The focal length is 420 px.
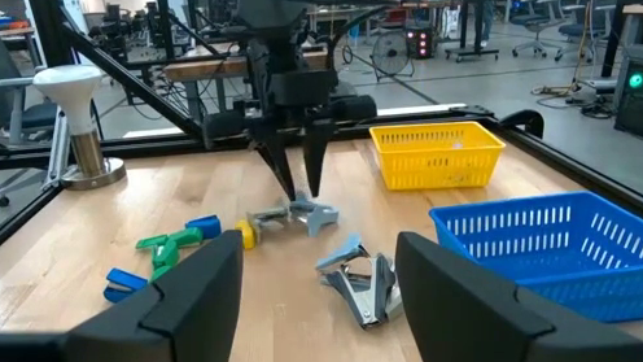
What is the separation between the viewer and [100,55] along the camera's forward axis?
674 millimetres

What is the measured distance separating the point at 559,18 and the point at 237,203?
456.3cm

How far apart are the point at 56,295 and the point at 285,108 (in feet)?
0.94

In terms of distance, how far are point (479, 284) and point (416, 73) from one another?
4.37m

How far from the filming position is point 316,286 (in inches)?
14.97

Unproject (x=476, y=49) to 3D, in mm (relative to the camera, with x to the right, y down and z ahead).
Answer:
(1554, -1327, 4402)

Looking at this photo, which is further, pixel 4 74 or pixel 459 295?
pixel 4 74

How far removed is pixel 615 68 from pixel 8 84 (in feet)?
14.49

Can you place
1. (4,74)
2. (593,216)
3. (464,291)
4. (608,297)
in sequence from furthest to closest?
(4,74), (593,216), (608,297), (464,291)

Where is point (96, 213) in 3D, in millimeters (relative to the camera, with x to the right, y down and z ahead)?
(-299, 43, 535)

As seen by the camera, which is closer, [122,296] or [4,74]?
[122,296]

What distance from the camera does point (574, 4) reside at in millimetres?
4002

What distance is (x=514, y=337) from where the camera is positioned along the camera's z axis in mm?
63

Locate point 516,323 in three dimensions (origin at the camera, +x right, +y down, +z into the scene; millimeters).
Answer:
(28, 21, 64)

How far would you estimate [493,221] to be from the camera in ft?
1.29

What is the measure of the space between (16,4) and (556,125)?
177.56 inches

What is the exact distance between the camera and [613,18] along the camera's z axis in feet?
11.47

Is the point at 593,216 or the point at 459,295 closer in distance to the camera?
the point at 459,295

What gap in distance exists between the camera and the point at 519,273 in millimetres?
384

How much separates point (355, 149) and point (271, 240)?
29.6 cm

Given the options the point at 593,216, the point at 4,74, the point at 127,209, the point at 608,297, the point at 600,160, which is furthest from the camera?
the point at 600,160

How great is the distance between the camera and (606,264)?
14.90 inches

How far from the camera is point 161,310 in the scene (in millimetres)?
64
